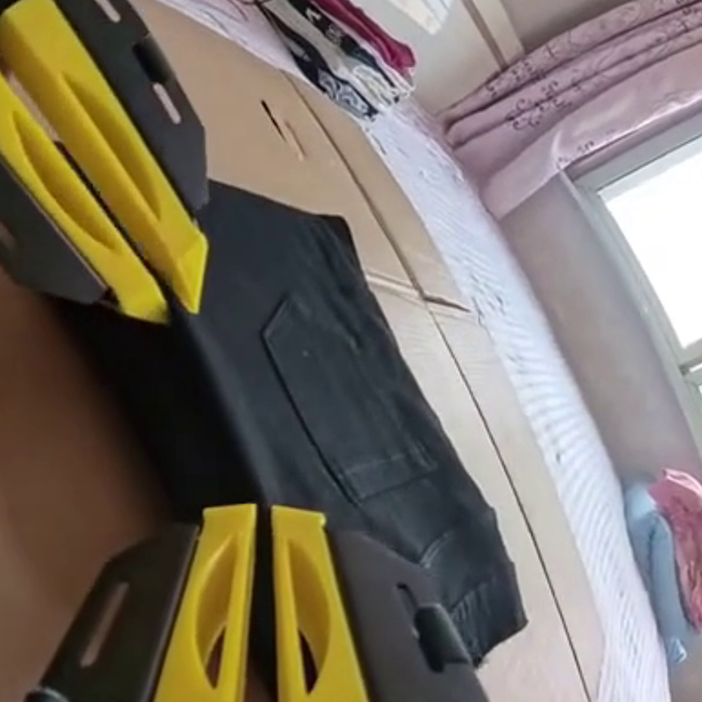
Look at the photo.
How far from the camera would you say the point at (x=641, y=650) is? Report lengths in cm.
115.4 cm

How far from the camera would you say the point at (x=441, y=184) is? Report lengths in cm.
160.8 cm

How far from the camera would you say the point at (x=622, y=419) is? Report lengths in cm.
210.5 cm

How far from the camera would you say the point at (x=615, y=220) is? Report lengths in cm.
236.0 cm

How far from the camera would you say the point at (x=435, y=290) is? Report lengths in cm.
80.3 cm

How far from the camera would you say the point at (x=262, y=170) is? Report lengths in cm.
53.1 cm

